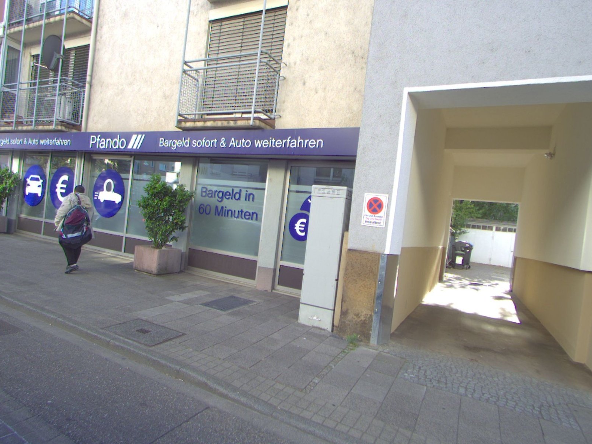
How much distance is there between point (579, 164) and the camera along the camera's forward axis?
5.95 m

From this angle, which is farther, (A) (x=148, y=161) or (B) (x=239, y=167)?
(A) (x=148, y=161)

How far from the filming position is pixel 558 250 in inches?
261

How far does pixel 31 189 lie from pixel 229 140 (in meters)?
7.65

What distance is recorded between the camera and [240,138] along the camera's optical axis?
6763 mm

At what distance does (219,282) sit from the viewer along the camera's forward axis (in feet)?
23.9

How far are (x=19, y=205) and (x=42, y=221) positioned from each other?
1.38m

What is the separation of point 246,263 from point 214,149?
2.24 m

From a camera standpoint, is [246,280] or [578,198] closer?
[578,198]

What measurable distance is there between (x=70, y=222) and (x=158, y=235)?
160cm

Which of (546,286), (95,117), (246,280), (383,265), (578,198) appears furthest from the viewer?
(95,117)

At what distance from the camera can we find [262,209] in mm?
7119

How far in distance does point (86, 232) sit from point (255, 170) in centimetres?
424

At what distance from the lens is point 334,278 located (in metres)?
4.90

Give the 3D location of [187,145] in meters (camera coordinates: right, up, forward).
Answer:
(-2.19, 1.48, 7.30)

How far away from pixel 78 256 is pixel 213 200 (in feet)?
9.49

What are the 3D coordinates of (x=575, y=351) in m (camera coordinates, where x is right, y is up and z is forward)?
(3.86, -1.72, 5.19)

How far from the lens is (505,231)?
31.9 meters

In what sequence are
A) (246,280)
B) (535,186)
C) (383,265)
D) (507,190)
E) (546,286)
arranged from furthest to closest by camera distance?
(507,190), (535,186), (546,286), (246,280), (383,265)

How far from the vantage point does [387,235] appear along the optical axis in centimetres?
460

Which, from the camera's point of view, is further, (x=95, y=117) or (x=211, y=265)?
(x=95, y=117)

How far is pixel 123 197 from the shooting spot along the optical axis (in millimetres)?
8866

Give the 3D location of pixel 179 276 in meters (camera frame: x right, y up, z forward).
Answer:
(-2.42, -1.09, 7.44)
